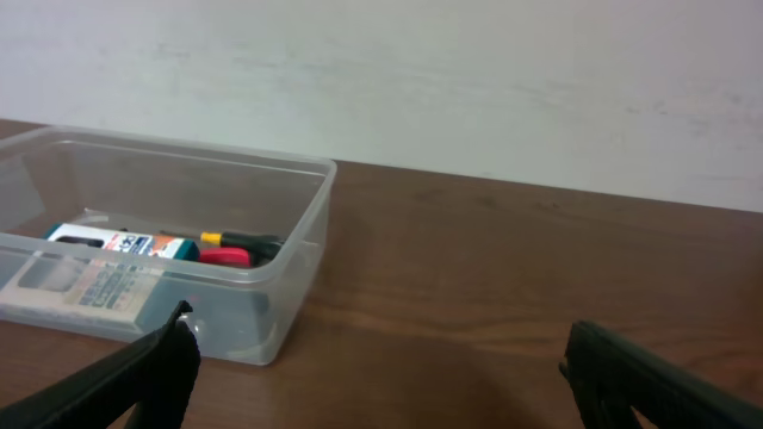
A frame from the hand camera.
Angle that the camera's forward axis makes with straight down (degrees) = 60
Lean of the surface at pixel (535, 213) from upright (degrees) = 90
